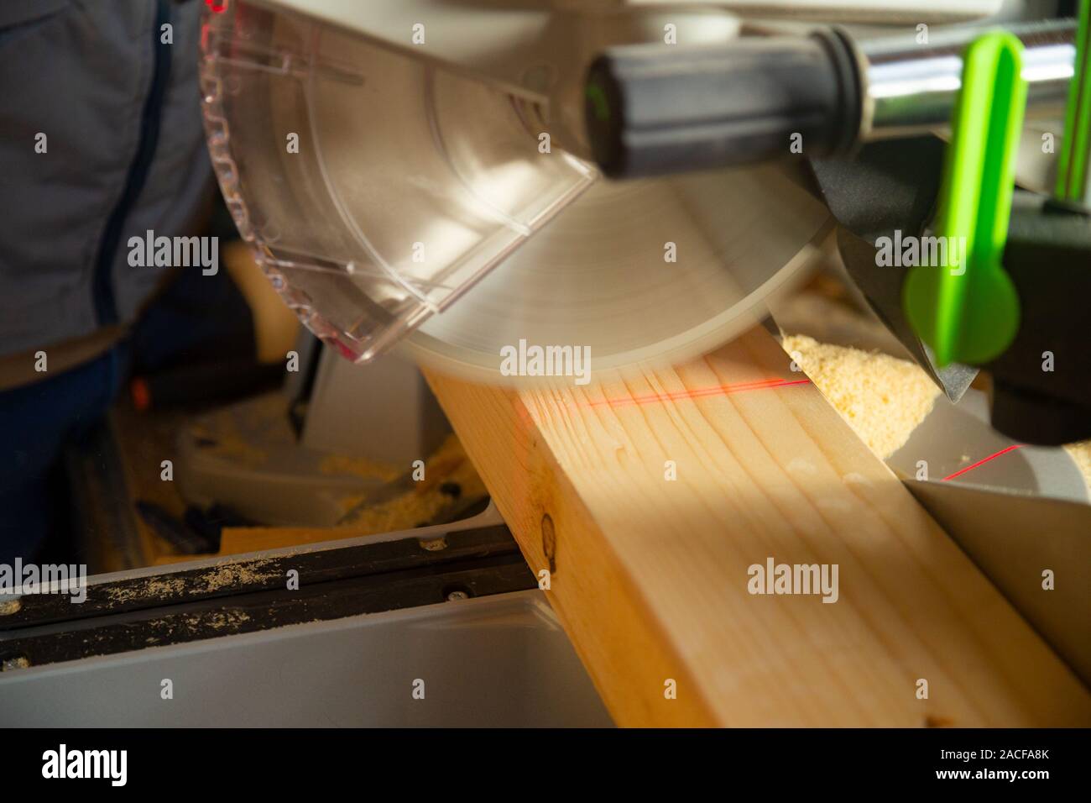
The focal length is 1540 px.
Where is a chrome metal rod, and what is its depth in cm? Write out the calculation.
Location: (938, 75)
Endpoints: (864, 94), (1073, 57)
Apparent size = √((1073 - 864)² + (94 - 57)²) = 212 px
Real size ≈ 5.1 cm
Distance from the camera = focal length · real size / apparent size = 1540 · 5.1 / 212 = 37.0 cm
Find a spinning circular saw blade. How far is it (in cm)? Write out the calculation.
Location: (637, 273)
Endpoints: (411, 349), (824, 211)
Apparent size = √((824 - 411)² + (349 - 211)²) = 435 px
Real size ≈ 14.1 cm
Distance from the camera = focal length · real size / apparent size = 1540 · 14.1 / 435 = 49.9 cm
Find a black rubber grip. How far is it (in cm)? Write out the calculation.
Location: (722, 102)
Endpoints: (587, 118), (860, 87)
Apparent size = √((860 - 587)² + (118 - 87)²) = 275 px
Real size ≈ 6.3 cm
Distance from the camera = focal length · real size / apparent size = 1540 · 6.3 / 275 = 35.3 cm
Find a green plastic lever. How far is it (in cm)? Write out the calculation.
Location: (974, 214)
Endpoints: (958, 362), (997, 31)
Apparent size = √((997 - 958)² + (362 - 31)²) = 333 px
Real size ≈ 8.3 cm
Distance from the camera = focal length · real size / apparent size = 1540 · 8.3 / 333 = 38.4 cm
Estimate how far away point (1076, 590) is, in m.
0.436
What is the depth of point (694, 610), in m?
0.441
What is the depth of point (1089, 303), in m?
0.393
